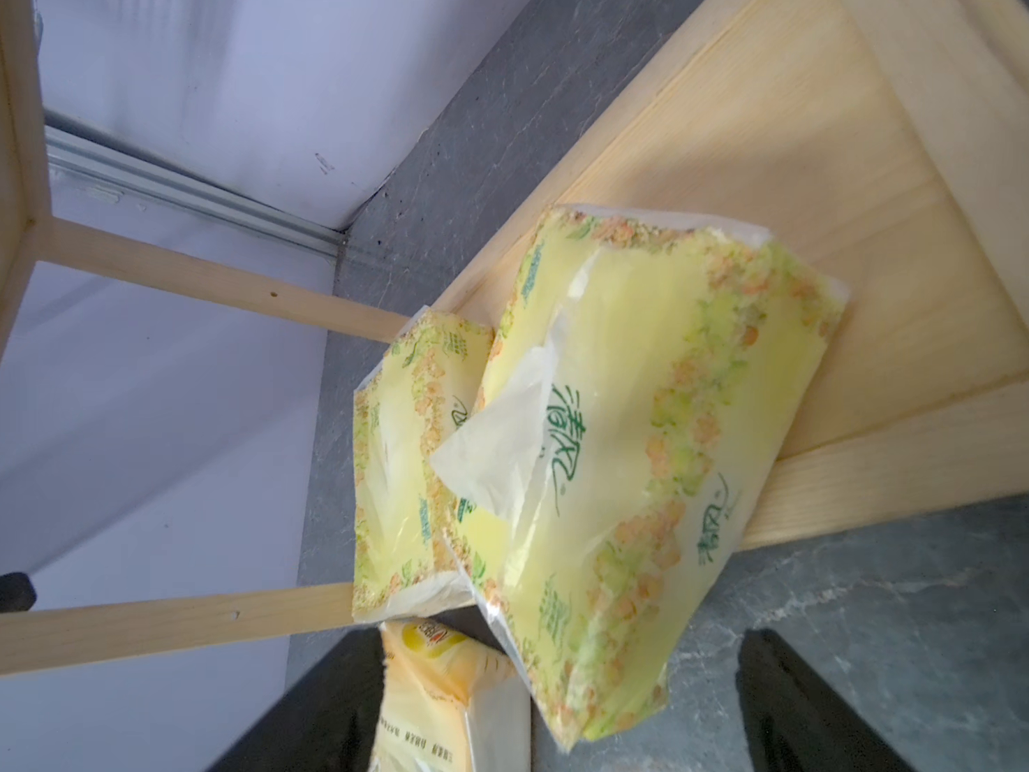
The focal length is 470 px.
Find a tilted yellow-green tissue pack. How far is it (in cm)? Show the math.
Position in the image: (643, 434)
Edges: (513, 657), (711, 223)
Span in the image = √((711 - 513)² + (657 - 223)²) = 477 px
Actual span ≈ 11.3 cm
Distance from the camera = focal length × actual span / span in the image = 470 × 11.3 / 477 = 11.1 cm
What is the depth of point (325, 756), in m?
0.08
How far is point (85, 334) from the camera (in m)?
0.50
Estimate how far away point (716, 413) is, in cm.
10.9
